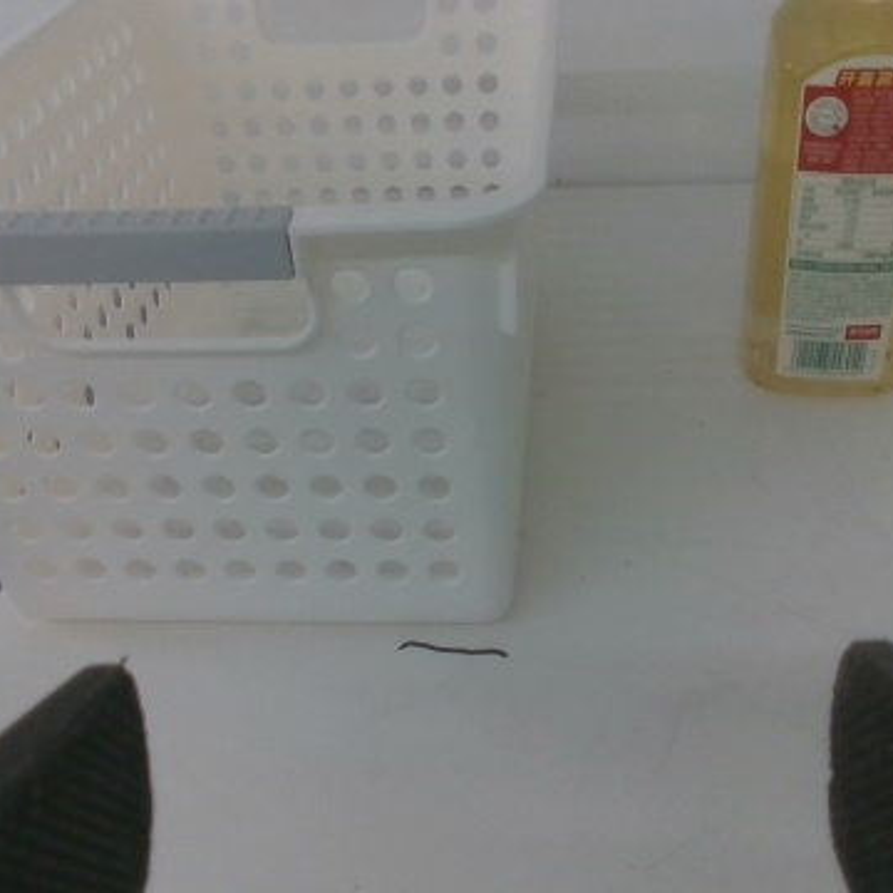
> What is the depth gap between the gripper fingertips and the juice bottle located at 859,202, along the approach direction only?
A: 0.397 metres
B: 0.273 metres
C: 0.575 metres
D: 0.189 metres
B
> How far to go forward till I'm level with the dustbin located at 197,395?
A: 0.171 metres
B: 0.338 metres
C: 1.308 metres
D: 0.664 metres
A
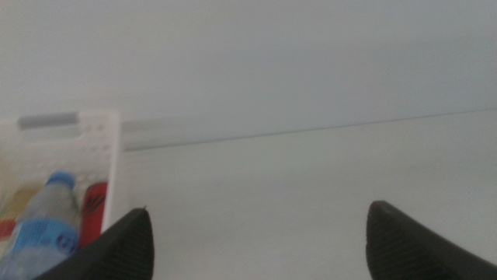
> What is the depth gap between the gripper fingertips and the red soda can located at 95,204, along the approach direction only?
A: 0.304 metres
B: 0.151 metres
A
> How far to go forward till I'm level with the dustbin located at 105,133?
A: 0.097 metres
B: 0.052 metres
C: 0.341 metres
D: 0.182 metres
C
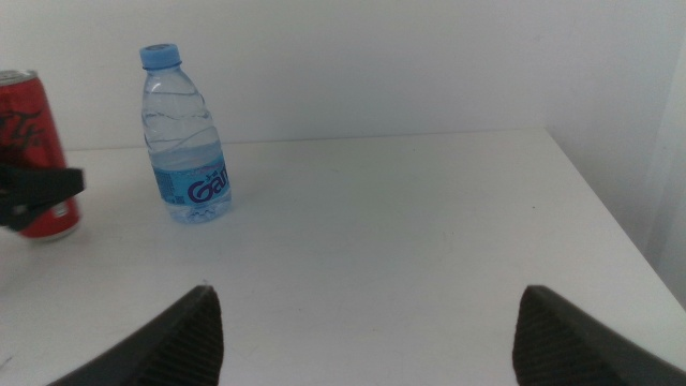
> What is the depth gap between the gripper fingertips and the can located at 38,151, along the approach direction only?
A: 0.146 metres
B: 0.069 metres
C: 0.661 metres
D: 0.311 metres
D
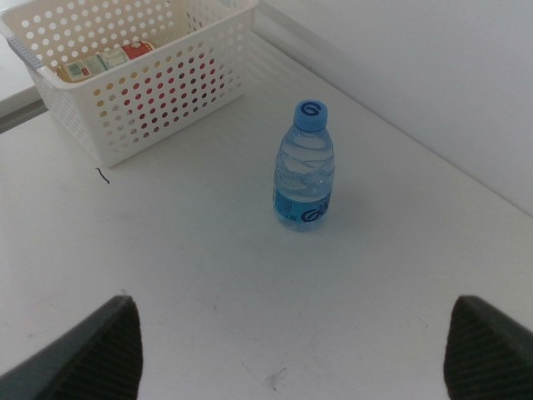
> What is the depth gap between the gripper fingertips and the bottle located at 303,167, along the approach direction only?
A: 0.568 metres
B: 0.384 metres
B
